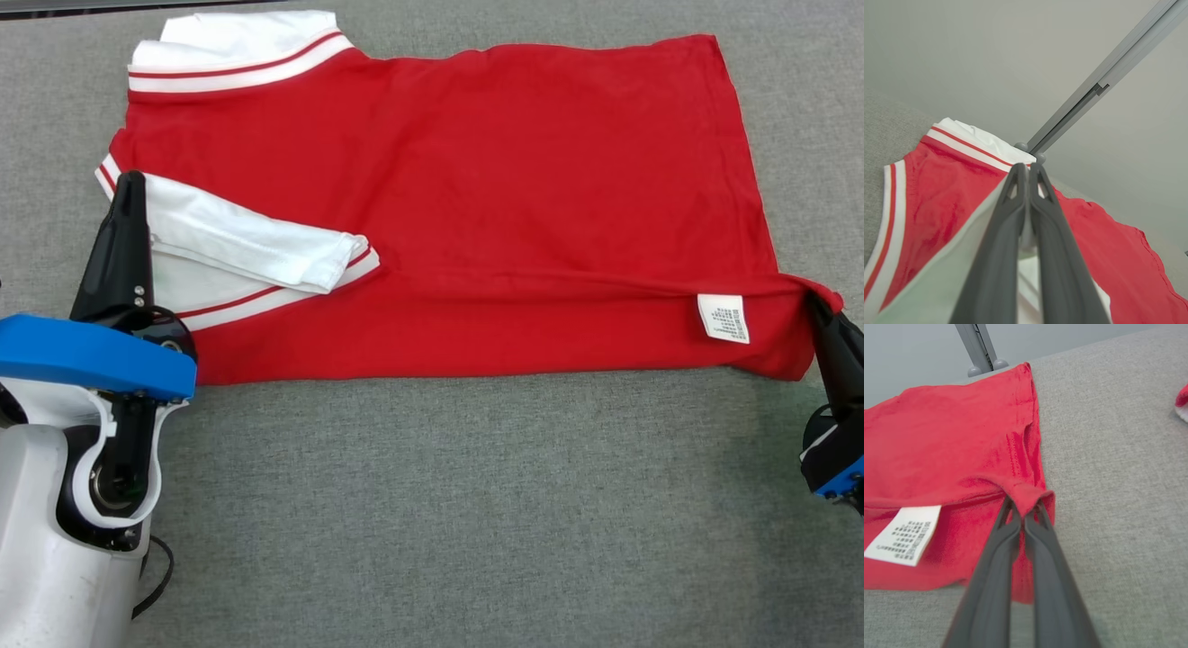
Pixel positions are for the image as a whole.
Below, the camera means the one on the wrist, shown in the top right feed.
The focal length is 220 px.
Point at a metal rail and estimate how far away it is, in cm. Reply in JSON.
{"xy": [1105, 81], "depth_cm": 54.2}
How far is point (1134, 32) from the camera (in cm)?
47.1
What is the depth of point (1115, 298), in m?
0.24
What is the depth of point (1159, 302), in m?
0.28
